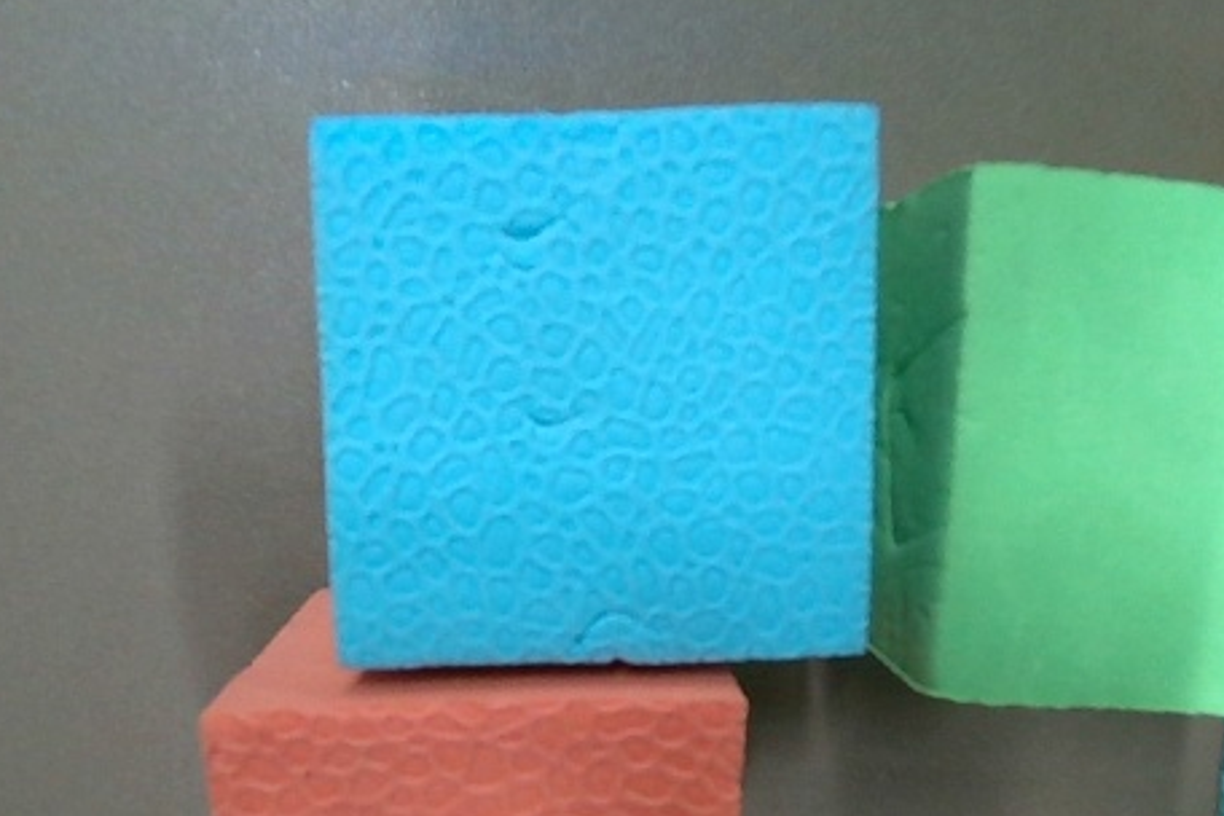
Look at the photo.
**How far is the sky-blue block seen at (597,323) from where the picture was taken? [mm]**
109

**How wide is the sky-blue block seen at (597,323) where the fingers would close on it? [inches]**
2.3

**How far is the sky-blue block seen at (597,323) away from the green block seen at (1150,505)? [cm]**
6.5

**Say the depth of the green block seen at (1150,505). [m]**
0.116

